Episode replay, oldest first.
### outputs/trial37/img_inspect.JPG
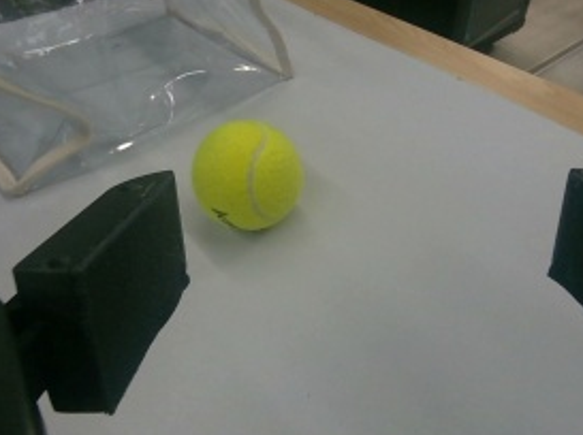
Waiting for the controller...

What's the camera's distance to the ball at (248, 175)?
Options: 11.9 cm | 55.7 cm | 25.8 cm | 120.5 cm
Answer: 25.8 cm
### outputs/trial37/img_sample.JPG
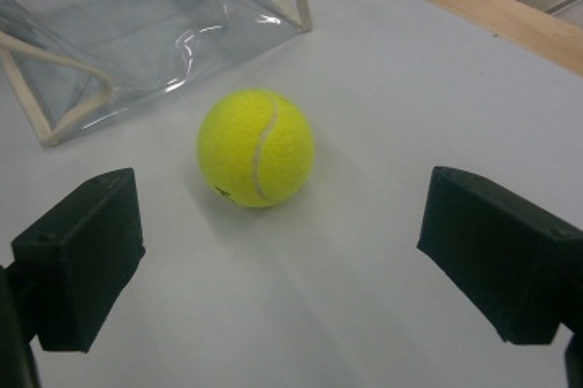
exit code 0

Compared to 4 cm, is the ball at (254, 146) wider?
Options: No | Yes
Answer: Yes
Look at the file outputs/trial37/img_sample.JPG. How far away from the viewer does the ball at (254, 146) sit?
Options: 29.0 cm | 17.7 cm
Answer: 17.7 cm
